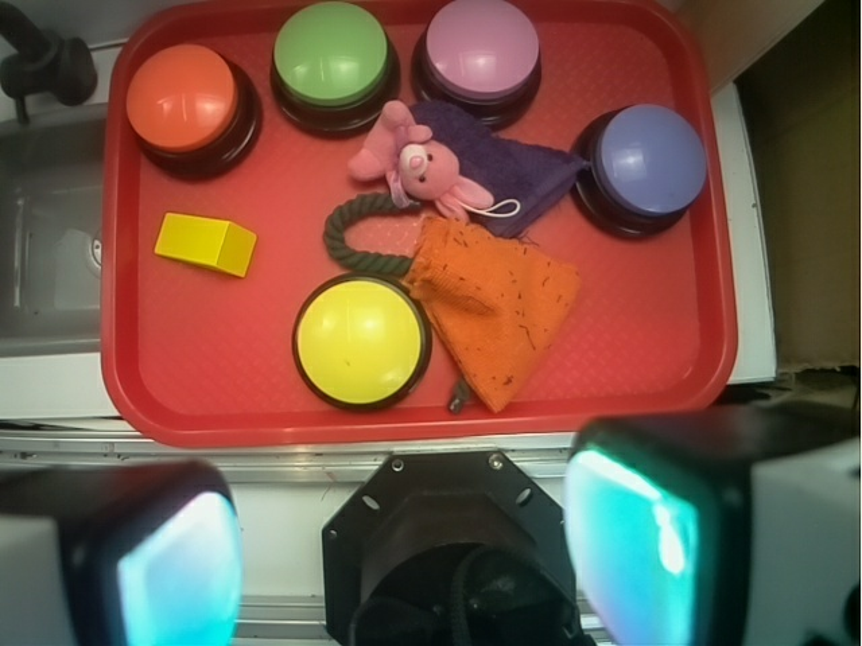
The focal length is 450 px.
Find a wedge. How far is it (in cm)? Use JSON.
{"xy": [206, 244], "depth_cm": 27.0}
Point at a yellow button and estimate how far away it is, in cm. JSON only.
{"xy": [360, 339], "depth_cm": 25.4}
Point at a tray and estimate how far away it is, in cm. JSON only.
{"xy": [647, 364], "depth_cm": 29.5}
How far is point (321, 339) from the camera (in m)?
0.254
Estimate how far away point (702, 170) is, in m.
0.275
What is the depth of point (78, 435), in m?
0.292
